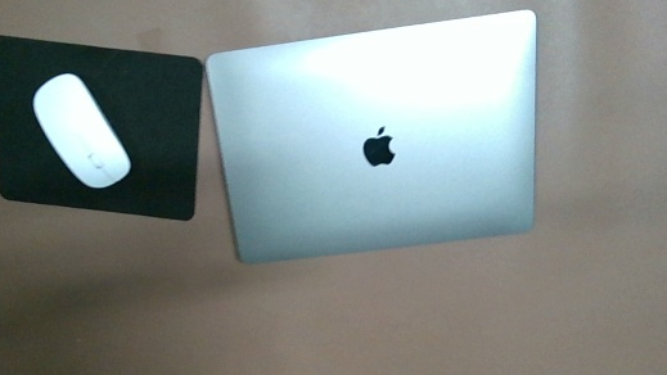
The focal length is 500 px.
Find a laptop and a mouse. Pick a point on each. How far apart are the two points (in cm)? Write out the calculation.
Laptop: at (377, 139), depth ≈ 48.2 cm
Mouse: at (84, 139), depth ≈ 47.6 cm
Offset across the image ≈ 28.2 cm
Depth offset = 48.2 - 47.6 = 0.6 cm
Total distance = √(offset across the image² + depth offset²) = √(28.2² + 0.6²) = 28.2 cm
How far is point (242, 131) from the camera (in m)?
0.485
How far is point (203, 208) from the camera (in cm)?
51.4
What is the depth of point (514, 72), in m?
0.459
